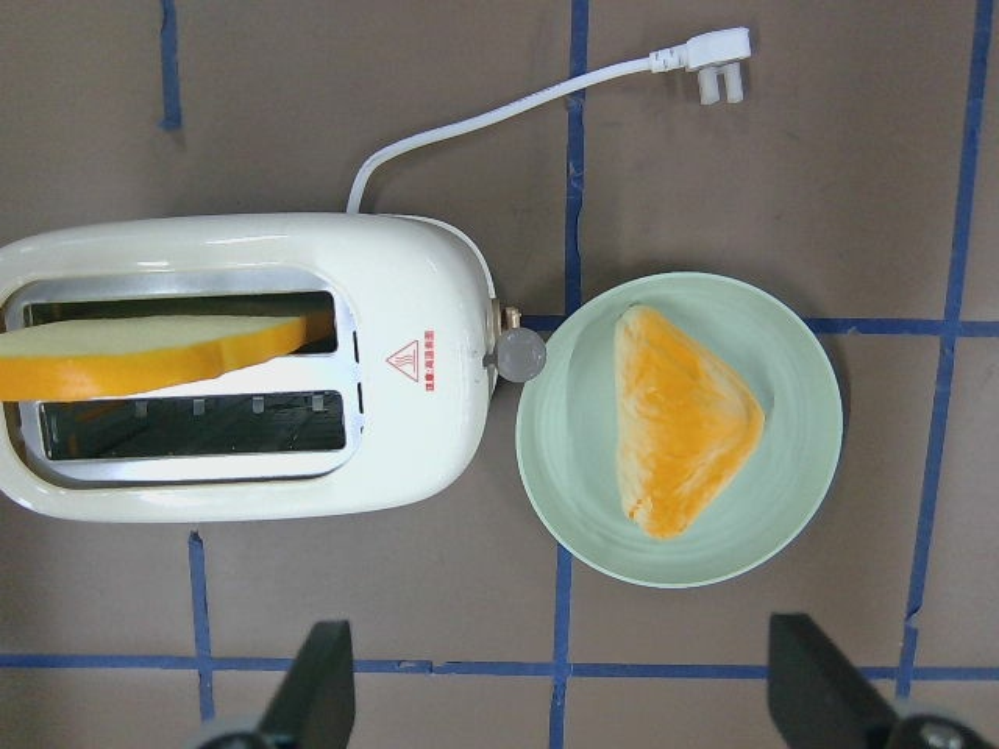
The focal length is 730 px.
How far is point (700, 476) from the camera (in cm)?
42.1
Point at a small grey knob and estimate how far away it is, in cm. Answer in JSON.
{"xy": [522, 354], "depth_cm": 31.3}
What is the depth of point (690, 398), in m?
0.407
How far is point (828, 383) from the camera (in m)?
0.428
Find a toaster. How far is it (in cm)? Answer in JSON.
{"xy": [366, 420], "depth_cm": 29.9}
